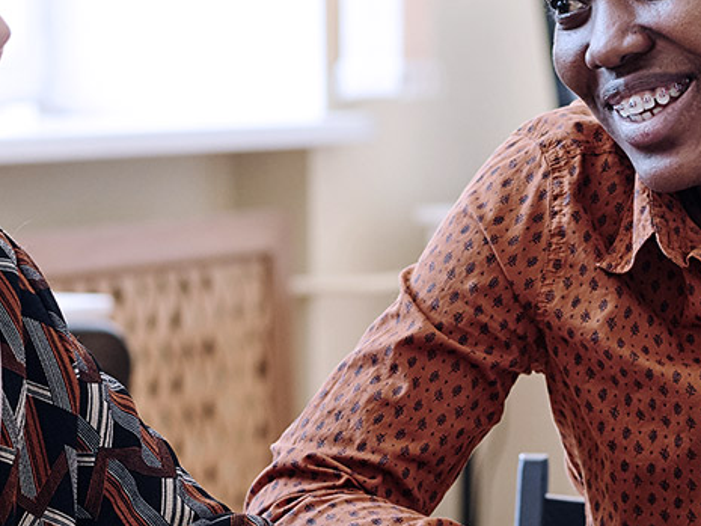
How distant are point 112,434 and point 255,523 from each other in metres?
0.12

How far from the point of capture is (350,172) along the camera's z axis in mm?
3780

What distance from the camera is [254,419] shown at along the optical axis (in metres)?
3.63

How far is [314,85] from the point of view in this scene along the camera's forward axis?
362cm

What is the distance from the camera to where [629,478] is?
1509 millimetres

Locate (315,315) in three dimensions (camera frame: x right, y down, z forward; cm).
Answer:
(-6, 10, 371)

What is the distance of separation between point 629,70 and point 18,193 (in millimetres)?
1779

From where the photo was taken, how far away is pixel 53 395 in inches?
54.7

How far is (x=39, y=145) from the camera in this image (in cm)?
293

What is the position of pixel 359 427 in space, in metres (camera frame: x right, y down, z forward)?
(0.01, 0.12, 1.49)

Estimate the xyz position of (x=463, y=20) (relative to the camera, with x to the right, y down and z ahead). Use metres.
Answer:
(0.24, -0.50, 4.09)

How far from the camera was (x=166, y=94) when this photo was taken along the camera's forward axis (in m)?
3.60

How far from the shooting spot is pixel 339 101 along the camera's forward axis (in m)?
3.70

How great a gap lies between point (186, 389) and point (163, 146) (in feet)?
1.48

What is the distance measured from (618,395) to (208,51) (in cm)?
224

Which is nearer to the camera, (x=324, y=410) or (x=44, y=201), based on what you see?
(x=324, y=410)

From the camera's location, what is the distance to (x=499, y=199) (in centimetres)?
155

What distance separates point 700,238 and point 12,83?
2.08m

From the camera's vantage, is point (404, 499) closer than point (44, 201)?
Yes

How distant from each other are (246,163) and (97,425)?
228cm
